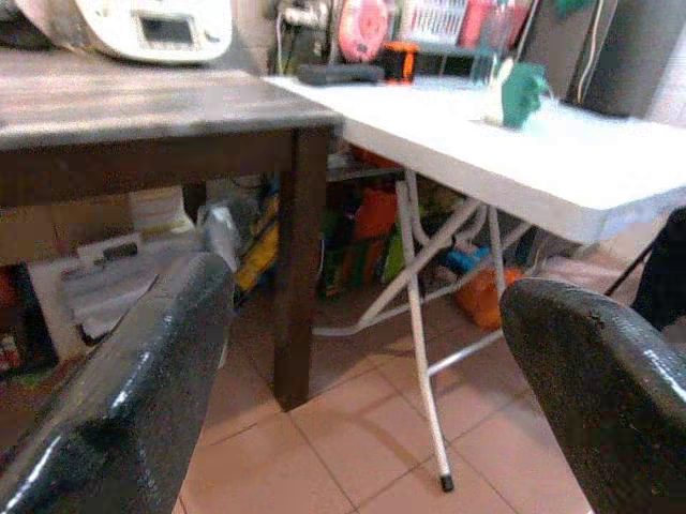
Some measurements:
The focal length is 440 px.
Q1. Please tell me the depth of pixel <55, 316> as seen from the camera.
A1. 1.028 meters.

Q2. How far away does pixel <646, 372> sit from the point where this was shot?
A2. 0.062 meters.

Q3. Say the depth of pixel <637, 342>.
A3. 0.066 meters.

Q4. what depth is pixel <579, 480> at
A4. 0.078 meters.

Q5. What is the distance between the camera and pixel <298, 181>?
A5. 0.729 meters.

Q6. what is distance of pixel <217, 266> to the camera
A6. 0.094 meters.

